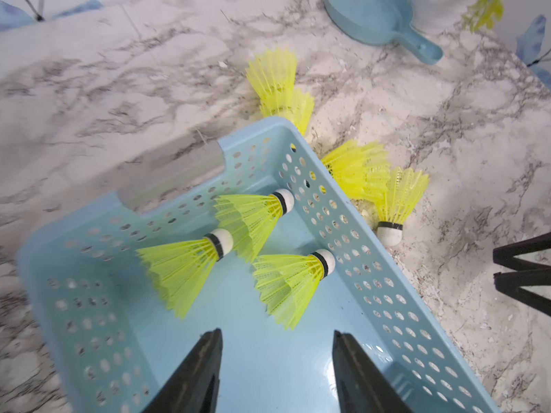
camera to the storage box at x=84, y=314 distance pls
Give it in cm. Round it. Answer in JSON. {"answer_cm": 16}
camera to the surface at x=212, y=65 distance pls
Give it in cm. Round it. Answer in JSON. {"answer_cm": 31}
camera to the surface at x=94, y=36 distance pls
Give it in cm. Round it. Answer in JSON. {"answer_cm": 29}
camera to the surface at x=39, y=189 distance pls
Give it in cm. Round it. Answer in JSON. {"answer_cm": 23}
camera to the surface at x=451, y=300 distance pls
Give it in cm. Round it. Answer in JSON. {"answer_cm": 27}
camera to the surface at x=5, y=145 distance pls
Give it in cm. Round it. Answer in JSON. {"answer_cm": 24}
